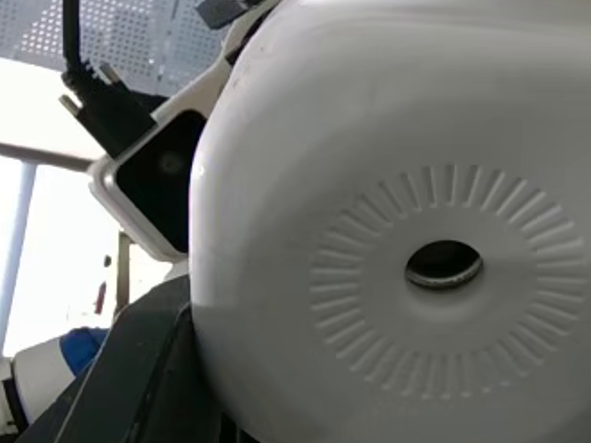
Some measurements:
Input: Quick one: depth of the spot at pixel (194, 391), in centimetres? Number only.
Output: 8.4
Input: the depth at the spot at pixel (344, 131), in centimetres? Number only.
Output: 6.8
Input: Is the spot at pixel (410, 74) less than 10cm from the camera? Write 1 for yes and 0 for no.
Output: 1
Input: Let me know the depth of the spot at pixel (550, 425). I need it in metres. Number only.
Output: 0.082
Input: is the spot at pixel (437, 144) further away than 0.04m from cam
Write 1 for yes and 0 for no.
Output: 1
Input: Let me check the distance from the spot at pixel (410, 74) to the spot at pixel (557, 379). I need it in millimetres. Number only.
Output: 40
